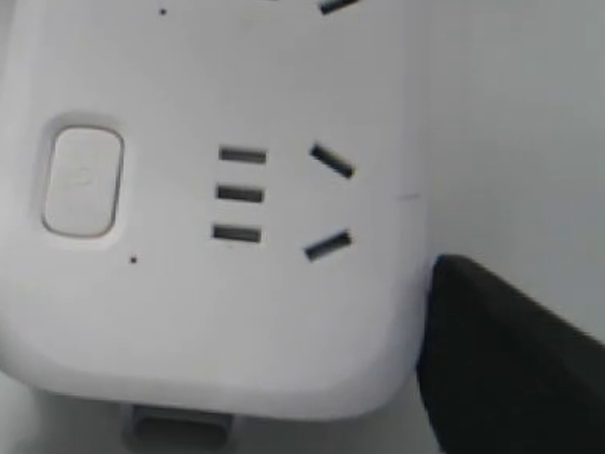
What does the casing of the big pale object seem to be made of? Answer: White plastic
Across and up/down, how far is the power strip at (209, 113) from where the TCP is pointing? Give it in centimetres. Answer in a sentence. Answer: 0.1 cm right and 3.7 cm up should do it.
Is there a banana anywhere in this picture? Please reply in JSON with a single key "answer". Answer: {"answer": "no"}
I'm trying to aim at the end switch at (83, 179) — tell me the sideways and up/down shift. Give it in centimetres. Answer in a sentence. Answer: Shift 1.7 cm left and 2.9 cm up.
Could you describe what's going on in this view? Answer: A white power strip with rounded corners fills much of the view, with slotted sockets and a rounded rectangular button on its face. It rests on a plain, pale surface, and a dark, blurry shape pokes in from the lower right. The picture is a little soft and shows the strip up close.
